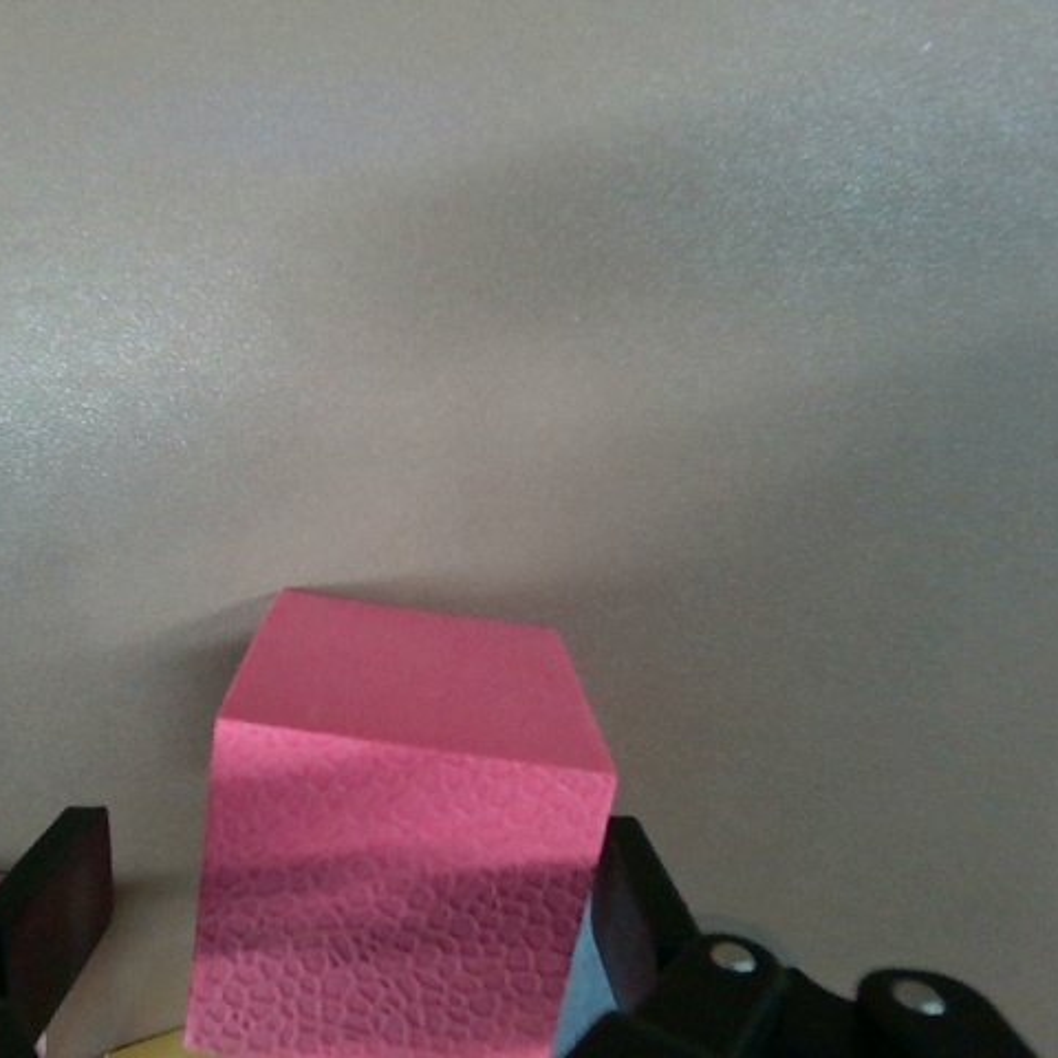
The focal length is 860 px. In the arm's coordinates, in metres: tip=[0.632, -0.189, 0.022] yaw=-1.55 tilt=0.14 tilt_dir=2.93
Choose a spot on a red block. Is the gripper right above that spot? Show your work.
Red block: at (400, 860)
Where the gripper would land: (352, 861)
Offset right in the picture ≈ 0.010 m
Offset up in the picture ≈ 0.022 m
Picture right, in the arm's axes = (cos(yaw), sin(yaw)) = (cos(-1.55), sin(-1.55)) = (0.021, -1.000)
Picture up, in the arm's axes = (-sin(yaw), cos(yaw)) = (1.000, 0.021)
Move = offset right × picture right + offset up × picture up = 0.010 × (0.021, -1.000) + 0.022 × (1.000, 0.021) = (0.022, -0.010) m
New position = tip + move = (0.632, -0.189) + (0.022, -0.010) = (0.654, -0.199) m
Length of the move = √(0.022² + (-0.010)²) = 0.024 m
Lined up (within 0.02 m)? 0.024 ≥ 0.02, so no
